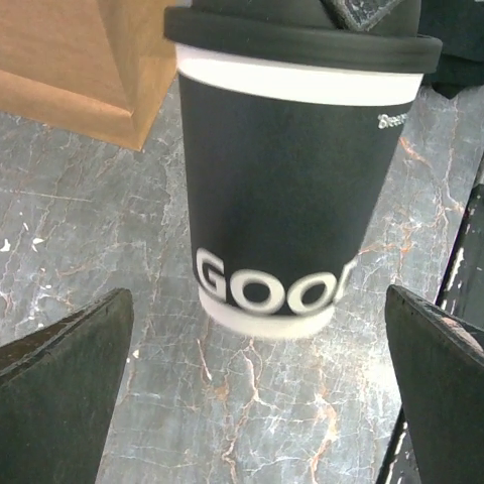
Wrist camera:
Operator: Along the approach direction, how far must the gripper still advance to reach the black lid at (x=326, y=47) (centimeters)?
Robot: 1.8
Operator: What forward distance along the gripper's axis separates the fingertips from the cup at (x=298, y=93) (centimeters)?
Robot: 1.5
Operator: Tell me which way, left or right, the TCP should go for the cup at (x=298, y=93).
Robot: right
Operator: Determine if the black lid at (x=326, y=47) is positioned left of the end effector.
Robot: No
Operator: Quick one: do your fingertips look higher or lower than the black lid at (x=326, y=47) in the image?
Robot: Lower
